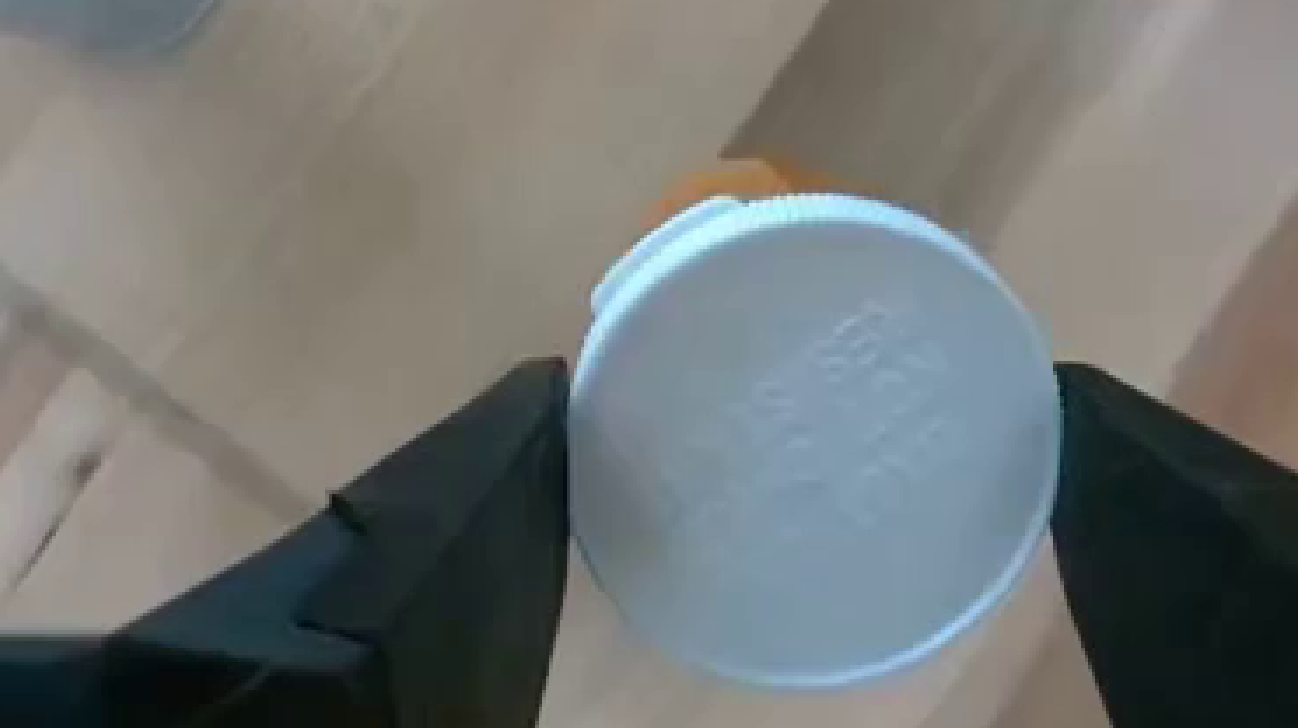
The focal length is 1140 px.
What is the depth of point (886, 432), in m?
0.099
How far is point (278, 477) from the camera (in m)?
0.226
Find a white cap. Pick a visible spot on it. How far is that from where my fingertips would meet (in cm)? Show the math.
Where the fingertips would meet: at (829, 420), depth ≈ 11.0 cm
White cap: at (813, 393), depth ≈ 9.9 cm
Ahead = object depth − fingertip depth = 9.9 − 11.0 = -1.1 cm
Right of the fingertips ≈ -0.2 cm
Down from the fingertips ≈ -0.4 cm
Straight-line distance = √(ahead² + right² + down²) = √((-1.1)² + (-0.2)² + (-0.4)²) = 1.2 cm
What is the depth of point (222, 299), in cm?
22.8
